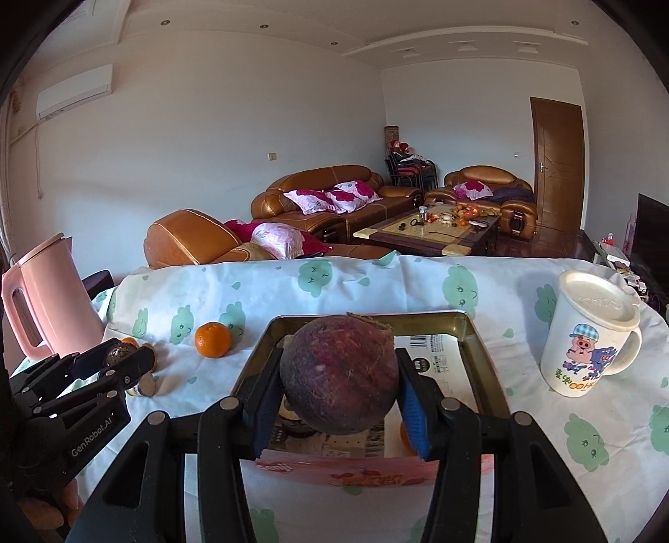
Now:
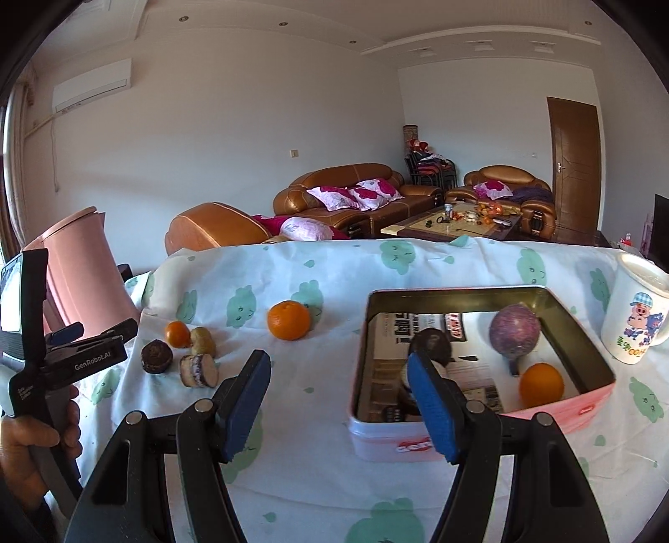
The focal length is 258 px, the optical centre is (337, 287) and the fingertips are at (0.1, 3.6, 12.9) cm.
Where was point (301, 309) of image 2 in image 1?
[223, 330]
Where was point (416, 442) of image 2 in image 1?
[268, 464]
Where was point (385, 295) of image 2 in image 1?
[289, 320]
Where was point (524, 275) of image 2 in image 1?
[450, 296]
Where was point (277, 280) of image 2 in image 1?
[210, 300]
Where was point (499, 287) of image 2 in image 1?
[410, 313]
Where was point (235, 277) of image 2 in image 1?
[178, 296]
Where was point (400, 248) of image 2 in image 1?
[318, 270]
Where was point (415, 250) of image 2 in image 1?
[333, 271]
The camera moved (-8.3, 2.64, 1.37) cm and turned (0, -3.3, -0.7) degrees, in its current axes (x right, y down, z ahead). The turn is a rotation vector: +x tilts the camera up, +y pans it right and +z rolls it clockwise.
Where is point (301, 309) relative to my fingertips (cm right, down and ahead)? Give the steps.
Match in image 1: (223, 330)
Lens distortion: too large to triangulate
Estimated depth ≈ 27.1 cm
Right of the camera = (x - centre x) * depth / focal length = (301 - 337) * 27.1 / 258 = -3.8 cm
Down from the camera = (y - centre y) * depth / focal length = (309 - 287) * 27.1 / 258 = 2.3 cm
From the fingertips = (right, down, depth) - fingertips = (-3.8, 2.3, 27.1) - (0.1, 3.6, 12.9) = (-3.9, -1.3, 14.2) cm
Between the fingers? no
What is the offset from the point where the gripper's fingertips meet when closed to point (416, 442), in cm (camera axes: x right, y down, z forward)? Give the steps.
Match in image 1: (268, 464)
Lens distortion: too large to triangulate
Estimated depth ≈ 12.2 cm
Right of the camera ≈ 4.5 cm
Down from the camera ≈ 8.8 cm
From the fingertips = (right, down, depth) - fingertips = (4.5, 8.8, 12.2) - (0.1, 3.6, 12.9) = (4.4, 5.2, -0.7) cm
Between the fingers? no
